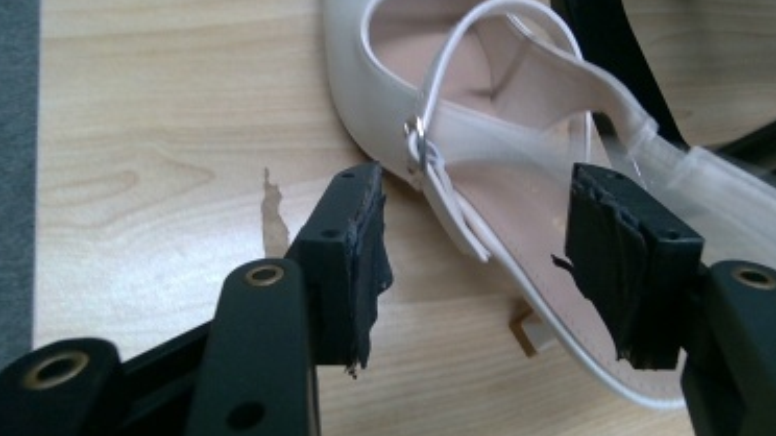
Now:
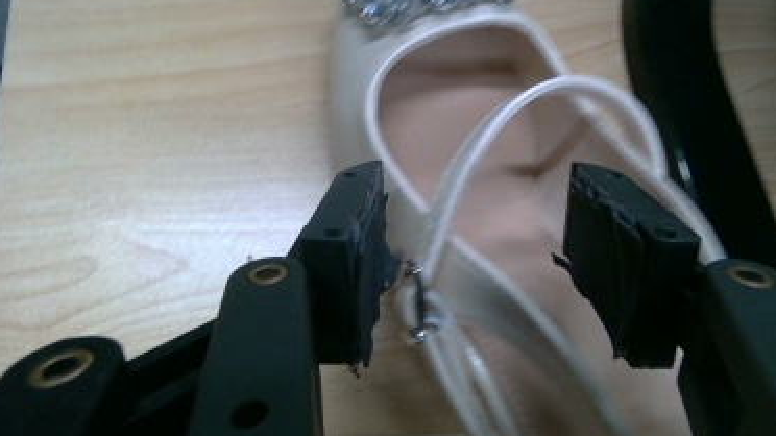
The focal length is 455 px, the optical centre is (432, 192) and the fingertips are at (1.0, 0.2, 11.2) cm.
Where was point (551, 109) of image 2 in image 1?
[498, 37]
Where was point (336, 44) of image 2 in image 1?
out of view
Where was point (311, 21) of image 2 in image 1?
out of view
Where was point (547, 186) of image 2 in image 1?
[502, 102]
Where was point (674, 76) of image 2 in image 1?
[593, 28]
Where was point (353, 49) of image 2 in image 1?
out of view
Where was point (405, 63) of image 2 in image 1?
[386, 8]
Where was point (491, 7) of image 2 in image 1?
out of view
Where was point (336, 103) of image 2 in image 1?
[331, 42]
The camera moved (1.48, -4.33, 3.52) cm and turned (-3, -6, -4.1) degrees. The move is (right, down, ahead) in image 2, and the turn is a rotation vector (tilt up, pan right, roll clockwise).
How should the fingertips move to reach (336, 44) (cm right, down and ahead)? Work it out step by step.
Same point in image 1: out of view, so can't triangulate
Depth by eye ≈ 15.5 cm
Right of the camera = (x − centre x) × depth ÷ focal length = (336 − 432) × 15.5 ÷ 455 = -3.3 cm
Down from the camera = (y − centre y) × depth ÷ focal length = (44 − 192) × 15.5 ÷ 455 = -5.0 cm
From the fingertips = (right, down, depth) − fingertips = (-3.3, -5.0, 15.5) − (1.0, 0.2, 11.2) = (-4.3, -5.2, 4.3) cm
Between the fingers? no
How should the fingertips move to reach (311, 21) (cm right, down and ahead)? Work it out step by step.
Same point in image 1: out of view, so can't triangulate
Depth by eye ≈ 17.6 cm
Right of the camera = (x − centre x) × depth ÷ focal length = (311 − 432) × 17.6 ÷ 455 = -4.7 cm
Down from the camera = (y − centre y) × depth ÷ focal length = (21 − 192) × 17.6 ÷ 455 = -6.6 cm
From the fingertips = (right, down, depth) − fingertips = (-4.7, -6.6, 17.6) − (1.0, 0.2, 11.2) = (-5.7, -6.8, 6.4) cm
Between the fingers? no
